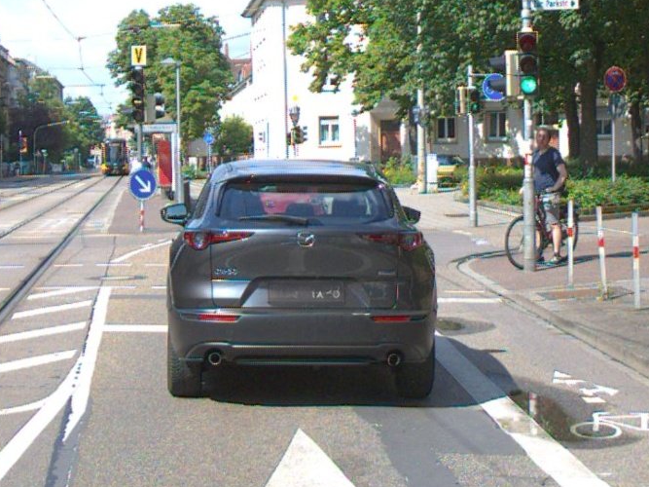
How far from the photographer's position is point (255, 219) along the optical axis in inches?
382

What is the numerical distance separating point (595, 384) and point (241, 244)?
2.99 meters

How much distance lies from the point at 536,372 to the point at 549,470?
149 inches

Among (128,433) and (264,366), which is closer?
(128,433)

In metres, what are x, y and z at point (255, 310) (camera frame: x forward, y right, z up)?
(9.67, -0.43, -0.39)

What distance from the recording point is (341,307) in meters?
9.72

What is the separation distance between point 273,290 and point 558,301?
7.27 metres

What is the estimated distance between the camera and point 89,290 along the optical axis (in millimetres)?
18157

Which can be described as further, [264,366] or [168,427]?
[264,366]

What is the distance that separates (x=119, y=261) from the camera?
2314cm

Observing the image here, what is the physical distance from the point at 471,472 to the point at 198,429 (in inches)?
77.7

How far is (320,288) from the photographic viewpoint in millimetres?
9806

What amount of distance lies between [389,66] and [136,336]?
57667 millimetres

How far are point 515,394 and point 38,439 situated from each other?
11.5 feet

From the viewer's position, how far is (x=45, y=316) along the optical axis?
15.3 m

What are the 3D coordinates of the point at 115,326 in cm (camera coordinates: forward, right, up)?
(1455, -194, -73)

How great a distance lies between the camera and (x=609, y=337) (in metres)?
13.5

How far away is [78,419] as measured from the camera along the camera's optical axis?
9.48 meters

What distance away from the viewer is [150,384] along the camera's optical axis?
36.1 feet

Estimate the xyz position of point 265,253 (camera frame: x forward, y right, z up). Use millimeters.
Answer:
(9673, -367, -56)
